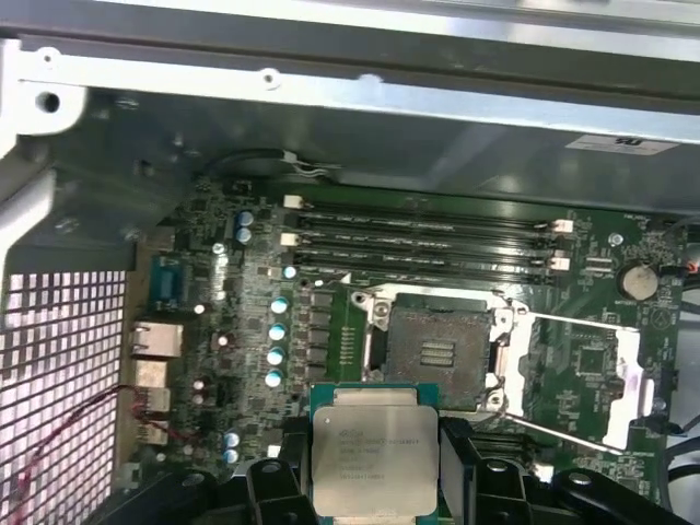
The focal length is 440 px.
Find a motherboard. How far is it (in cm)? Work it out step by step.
Location: (533, 311)
Edge pixels: (137, 322), (673, 347)
Size in the image = sqrt((673 - 137)^2 + (347 - 322)^2) = 537 px
Physical size ≈ 30.4 cm
Distance = focal length * physical size / size in the image = 440 * 30.4 / 537 = 24.9 cm
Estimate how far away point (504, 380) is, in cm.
24.5
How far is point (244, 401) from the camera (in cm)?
25.0
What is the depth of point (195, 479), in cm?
10.4
